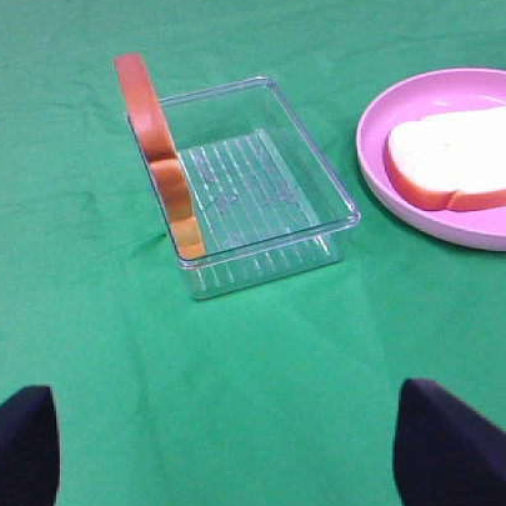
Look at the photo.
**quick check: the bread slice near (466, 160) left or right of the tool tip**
right

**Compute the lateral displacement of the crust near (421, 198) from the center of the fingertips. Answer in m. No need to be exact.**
right 0.16

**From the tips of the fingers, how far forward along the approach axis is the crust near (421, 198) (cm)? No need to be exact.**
37

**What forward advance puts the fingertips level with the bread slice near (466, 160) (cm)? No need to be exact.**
39

